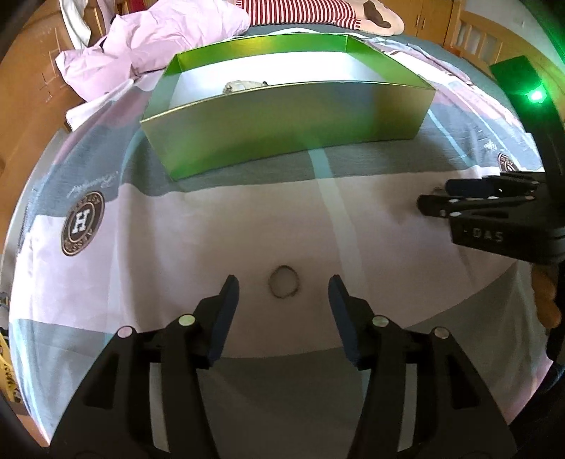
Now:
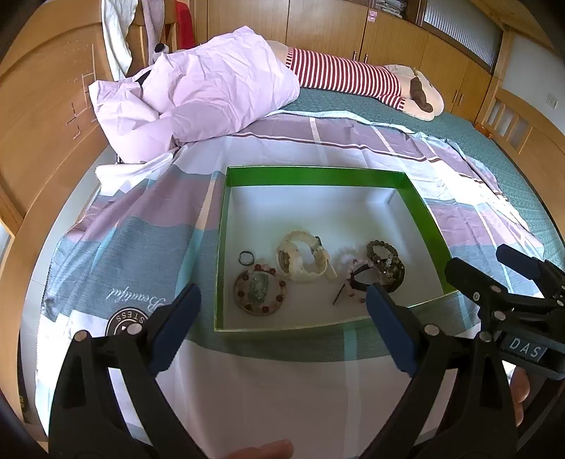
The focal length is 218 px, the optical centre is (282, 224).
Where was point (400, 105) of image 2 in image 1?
[356, 25]
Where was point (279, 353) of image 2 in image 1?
[230, 179]
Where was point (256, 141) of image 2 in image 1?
hidden
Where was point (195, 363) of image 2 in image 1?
[133, 208]
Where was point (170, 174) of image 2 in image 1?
[131, 91]
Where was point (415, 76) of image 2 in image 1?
[368, 0]
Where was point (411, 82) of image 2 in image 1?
[364, 5]
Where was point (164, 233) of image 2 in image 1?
[123, 129]
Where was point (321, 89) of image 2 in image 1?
[275, 24]
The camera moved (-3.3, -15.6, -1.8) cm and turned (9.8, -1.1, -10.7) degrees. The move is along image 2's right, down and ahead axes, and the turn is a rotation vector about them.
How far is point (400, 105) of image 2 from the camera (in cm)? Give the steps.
Same point in image 1: (356, 25)
Lens distortion: too large to triangulate
Depth by eye ≈ 72.1 cm
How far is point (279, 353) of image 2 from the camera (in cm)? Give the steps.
Same point in image 1: (230, 179)
Lens distortion: too large to triangulate
Depth by eye ≈ 20.7 cm
